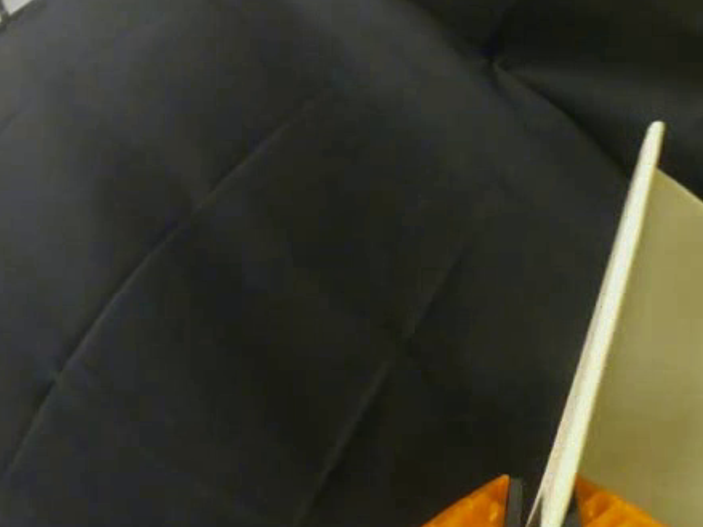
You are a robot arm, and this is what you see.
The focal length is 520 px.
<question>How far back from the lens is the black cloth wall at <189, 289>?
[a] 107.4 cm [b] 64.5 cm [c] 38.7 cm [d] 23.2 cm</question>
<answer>b</answer>
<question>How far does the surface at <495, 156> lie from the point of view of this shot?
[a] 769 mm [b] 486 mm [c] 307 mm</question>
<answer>a</answer>
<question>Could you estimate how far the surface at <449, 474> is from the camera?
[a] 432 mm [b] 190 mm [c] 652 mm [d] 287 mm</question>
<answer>c</answer>
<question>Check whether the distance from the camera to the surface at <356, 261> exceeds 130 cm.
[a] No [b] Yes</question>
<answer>a</answer>
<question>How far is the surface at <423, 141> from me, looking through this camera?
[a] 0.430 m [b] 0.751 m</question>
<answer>b</answer>
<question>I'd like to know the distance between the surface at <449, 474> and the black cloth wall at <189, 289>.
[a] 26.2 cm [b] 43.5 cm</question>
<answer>b</answer>
